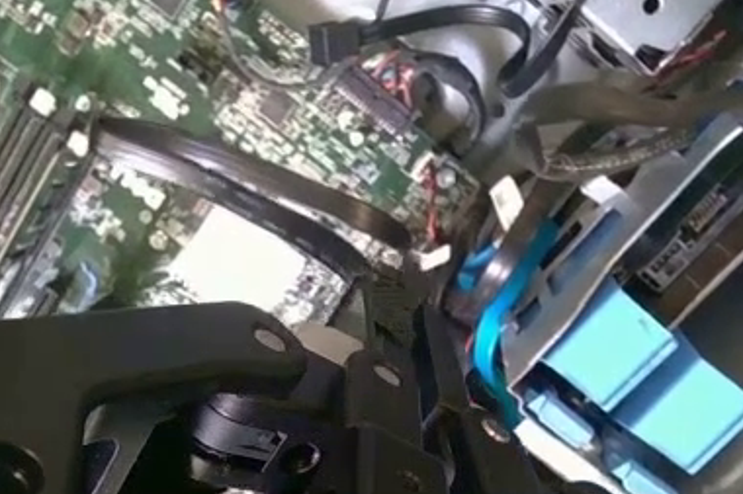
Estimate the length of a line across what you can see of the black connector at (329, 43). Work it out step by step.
Real size: about 1.9 cm
Opposite edges: (309, 46), (362, 40)
Apparent size = sqrt((362 - 309)^2 + (46 - 40)^2) = 53 px
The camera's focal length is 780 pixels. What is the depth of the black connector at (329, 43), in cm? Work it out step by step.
Distance = focal length * real size / apparent size = 780 * 1.9 / 53 = 28.0 cm
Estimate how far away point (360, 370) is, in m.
0.120
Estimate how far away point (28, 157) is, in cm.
32.2
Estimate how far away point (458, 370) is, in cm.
13.8
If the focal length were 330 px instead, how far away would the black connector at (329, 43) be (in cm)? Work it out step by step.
Distance = focal length * real size / apparent size = 330 * 1.9 / 53 = 11.8 cm
